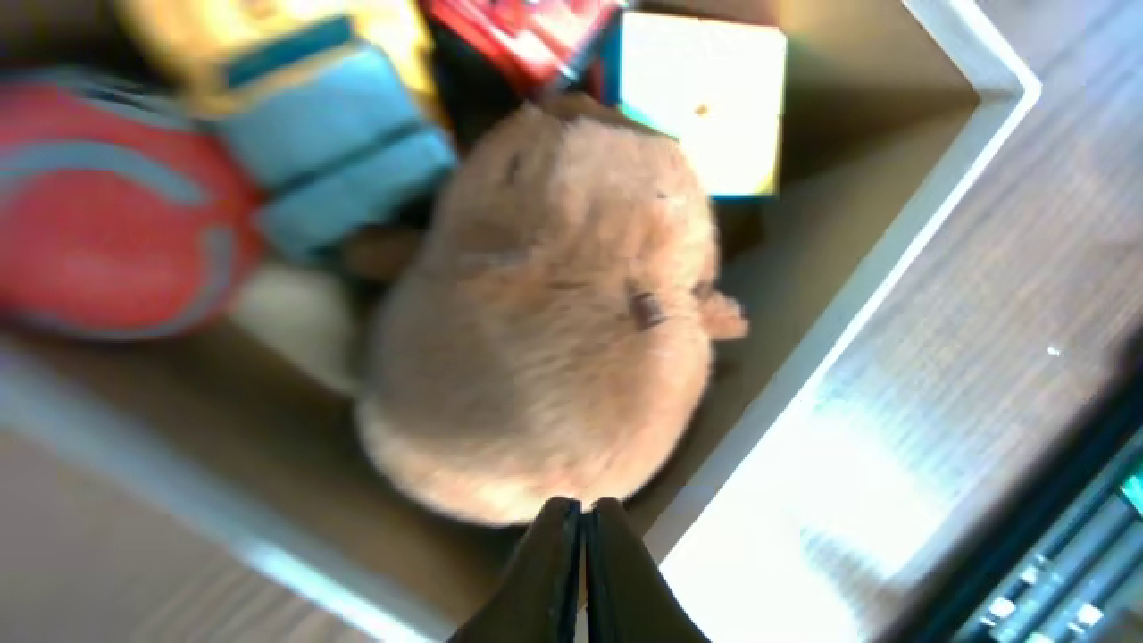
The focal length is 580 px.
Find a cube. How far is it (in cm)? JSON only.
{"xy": [704, 99], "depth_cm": 17.5}
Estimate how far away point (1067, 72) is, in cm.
25.1
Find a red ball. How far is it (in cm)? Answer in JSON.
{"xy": [108, 204], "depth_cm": 11.4}
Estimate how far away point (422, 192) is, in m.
0.143
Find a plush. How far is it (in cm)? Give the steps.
Position in the image: (543, 340)
Opposite edges: (455, 516), (663, 137)
Size in pixels = sqrt((663 - 455)^2 + (516 - 137)^2) = 432 px
True size ≈ 10.7 cm
Depth = focal length * true size / size in pixels = 580 * 10.7 / 432 = 14.4 cm
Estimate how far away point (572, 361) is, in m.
0.132
